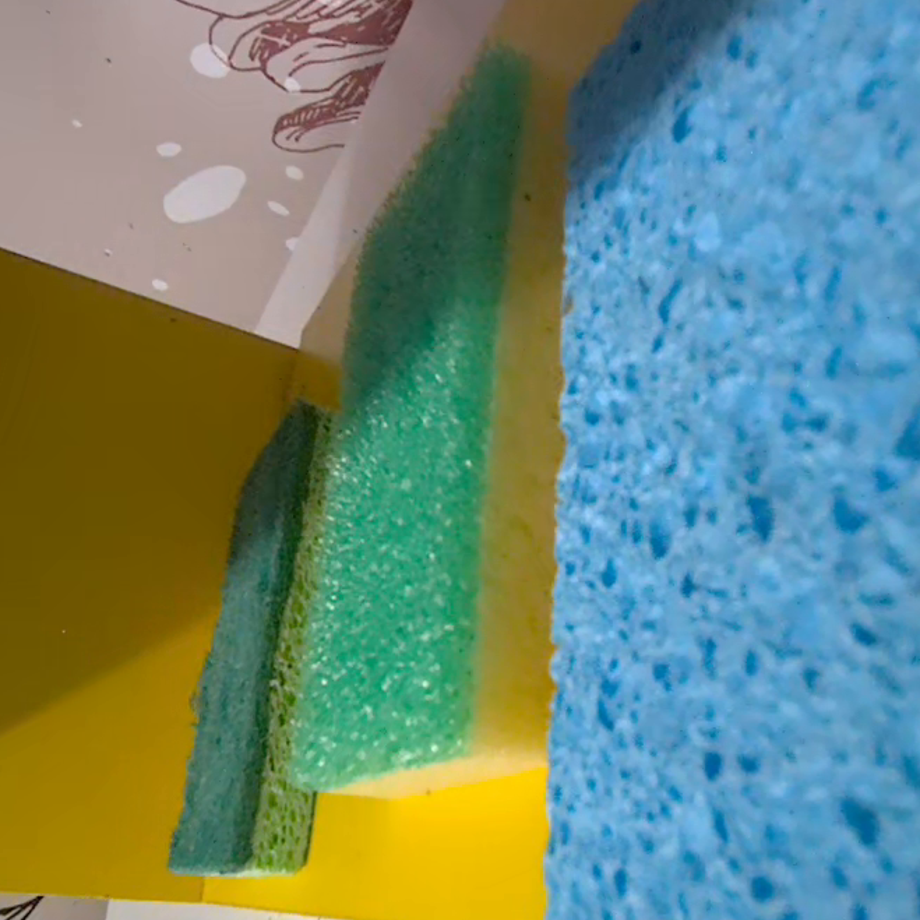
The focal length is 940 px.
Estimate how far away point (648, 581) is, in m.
0.093
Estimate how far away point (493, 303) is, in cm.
14.7
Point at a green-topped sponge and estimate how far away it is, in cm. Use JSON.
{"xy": [246, 822], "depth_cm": 22.0}
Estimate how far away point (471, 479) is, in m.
0.138
